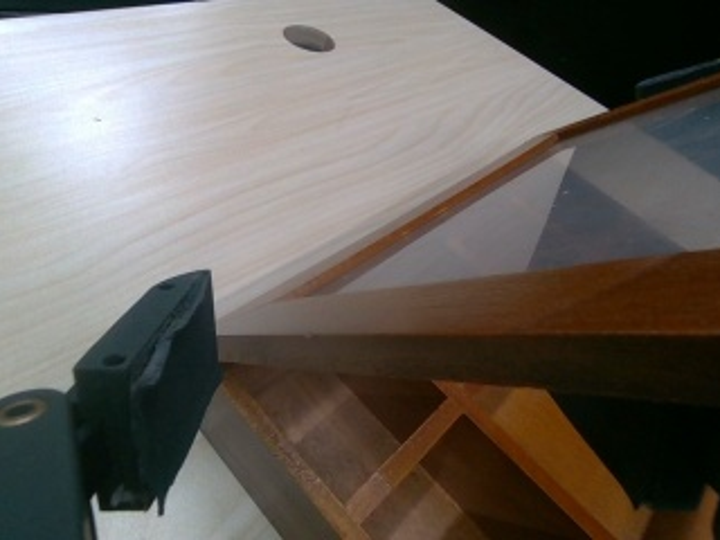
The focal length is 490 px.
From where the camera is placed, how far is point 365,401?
224mm

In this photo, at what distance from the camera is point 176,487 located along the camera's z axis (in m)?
0.18

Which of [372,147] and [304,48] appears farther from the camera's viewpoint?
[304,48]

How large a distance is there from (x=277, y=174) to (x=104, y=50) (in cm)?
16.9

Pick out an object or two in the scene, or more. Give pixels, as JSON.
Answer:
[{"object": "glass lid", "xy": [631, 192]}]

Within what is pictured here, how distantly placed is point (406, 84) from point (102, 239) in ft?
1.01

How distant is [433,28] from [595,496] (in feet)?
1.64

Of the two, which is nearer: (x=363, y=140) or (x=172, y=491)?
(x=172, y=491)

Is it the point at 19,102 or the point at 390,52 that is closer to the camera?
the point at 19,102

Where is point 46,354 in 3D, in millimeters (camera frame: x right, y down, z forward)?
(-131, 35, 195)

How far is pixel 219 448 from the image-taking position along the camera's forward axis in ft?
0.61

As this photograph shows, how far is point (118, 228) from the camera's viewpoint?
24.7 centimetres

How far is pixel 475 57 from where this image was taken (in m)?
0.53

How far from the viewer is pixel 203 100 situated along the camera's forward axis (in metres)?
0.34

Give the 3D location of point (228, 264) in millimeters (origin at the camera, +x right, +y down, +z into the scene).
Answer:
(-70, -3, 254)

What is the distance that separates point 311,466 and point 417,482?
45 mm

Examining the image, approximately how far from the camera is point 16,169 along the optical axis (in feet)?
0.83

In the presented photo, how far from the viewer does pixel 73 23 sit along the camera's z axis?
1.163 feet
